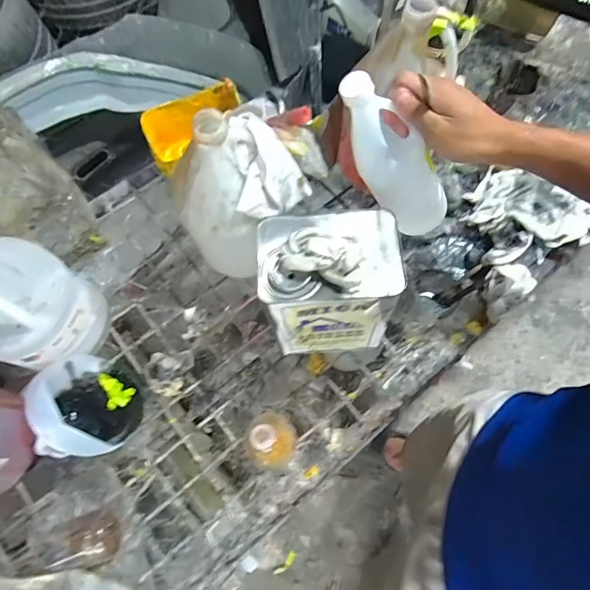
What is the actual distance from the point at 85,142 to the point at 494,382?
148.5 centimetres

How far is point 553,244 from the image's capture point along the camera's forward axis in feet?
2.106

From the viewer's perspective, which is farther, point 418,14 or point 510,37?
point 510,37

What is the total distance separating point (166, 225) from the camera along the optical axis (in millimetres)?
728

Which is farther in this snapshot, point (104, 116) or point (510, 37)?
point (104, 116)

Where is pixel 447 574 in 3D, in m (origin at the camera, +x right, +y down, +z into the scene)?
(0.175, 0.321, 0.474)

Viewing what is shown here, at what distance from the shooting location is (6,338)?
0.487 m

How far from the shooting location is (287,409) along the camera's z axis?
62.9 centimetres

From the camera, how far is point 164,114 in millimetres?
653

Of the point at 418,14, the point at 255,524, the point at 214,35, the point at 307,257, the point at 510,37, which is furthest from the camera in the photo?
the point at 214,35

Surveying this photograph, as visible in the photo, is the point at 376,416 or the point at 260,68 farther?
the point at 260,68

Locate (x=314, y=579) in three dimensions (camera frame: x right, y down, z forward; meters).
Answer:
(0.056, 0.801, 1.163)

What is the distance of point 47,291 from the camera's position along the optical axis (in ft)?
1.648

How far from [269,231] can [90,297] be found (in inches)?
11.82

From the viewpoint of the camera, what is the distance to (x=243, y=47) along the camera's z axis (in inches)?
50.64

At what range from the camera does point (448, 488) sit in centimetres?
51.5

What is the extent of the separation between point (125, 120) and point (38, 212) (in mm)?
774

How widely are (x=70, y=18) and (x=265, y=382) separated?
1409 mm

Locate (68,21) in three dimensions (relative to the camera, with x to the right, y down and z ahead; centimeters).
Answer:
(-73.6, -88.8, 133.9)

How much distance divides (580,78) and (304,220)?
0.744m

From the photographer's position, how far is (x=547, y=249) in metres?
0.653

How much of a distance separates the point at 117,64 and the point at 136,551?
1106 millimetres

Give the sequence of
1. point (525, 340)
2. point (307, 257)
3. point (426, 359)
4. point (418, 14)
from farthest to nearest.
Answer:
point (525, 340) → point (426, 359) → point (418, 14) → point (307, 257)
